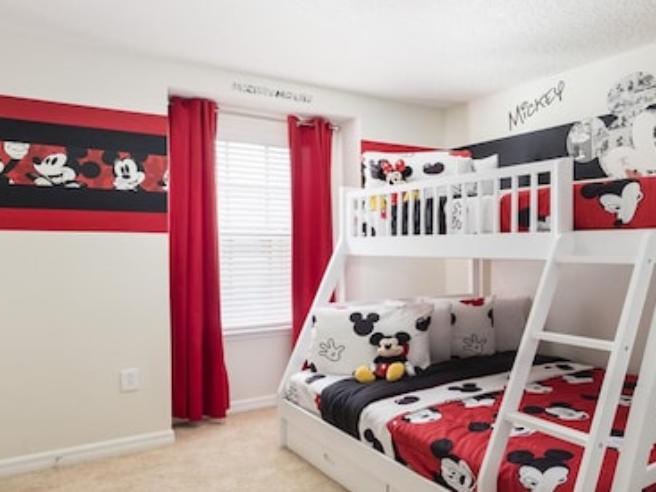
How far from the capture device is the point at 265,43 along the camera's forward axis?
3.03m

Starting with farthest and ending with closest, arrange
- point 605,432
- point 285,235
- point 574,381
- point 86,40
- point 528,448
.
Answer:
point 285,235 > point 86,40 > point 574,381 > point 528,448 > point 605,432

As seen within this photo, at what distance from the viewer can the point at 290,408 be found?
299cm

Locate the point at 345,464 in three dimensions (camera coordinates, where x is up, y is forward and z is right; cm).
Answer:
(-103, 251, 9)

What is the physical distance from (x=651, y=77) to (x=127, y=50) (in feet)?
9.68

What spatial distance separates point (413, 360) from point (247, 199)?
1768 millimetres

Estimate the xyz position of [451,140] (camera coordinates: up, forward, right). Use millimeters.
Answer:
(854, 4210, 1010)

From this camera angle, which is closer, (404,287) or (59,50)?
(59,50)

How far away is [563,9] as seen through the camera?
2385 mm

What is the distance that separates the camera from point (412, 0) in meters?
2.40

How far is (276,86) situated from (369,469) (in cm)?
250

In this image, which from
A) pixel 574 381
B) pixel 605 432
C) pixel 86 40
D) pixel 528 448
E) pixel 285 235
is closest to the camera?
pixel 605 432

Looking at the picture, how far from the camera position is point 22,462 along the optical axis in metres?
3.00

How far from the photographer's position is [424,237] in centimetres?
255

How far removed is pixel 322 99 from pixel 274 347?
182 cm

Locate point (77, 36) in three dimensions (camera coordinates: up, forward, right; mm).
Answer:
(1104, 3044, -1294)

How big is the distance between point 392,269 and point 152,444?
1962 millimetres

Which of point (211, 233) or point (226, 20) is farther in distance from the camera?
point (211, 233)

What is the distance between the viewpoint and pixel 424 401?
2363mm

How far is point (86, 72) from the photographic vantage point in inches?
125

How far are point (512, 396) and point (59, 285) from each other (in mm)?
2505

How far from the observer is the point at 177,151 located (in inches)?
141

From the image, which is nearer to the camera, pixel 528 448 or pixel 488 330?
pixel 528 448
